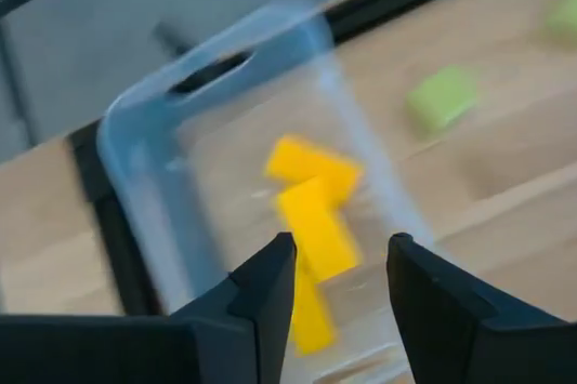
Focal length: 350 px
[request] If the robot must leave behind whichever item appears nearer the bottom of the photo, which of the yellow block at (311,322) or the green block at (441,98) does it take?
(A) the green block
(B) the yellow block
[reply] (A) the green block
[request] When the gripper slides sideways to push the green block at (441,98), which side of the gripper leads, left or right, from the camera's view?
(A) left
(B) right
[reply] (B) right
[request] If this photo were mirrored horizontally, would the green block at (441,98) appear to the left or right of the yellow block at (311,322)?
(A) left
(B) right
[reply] (A) left
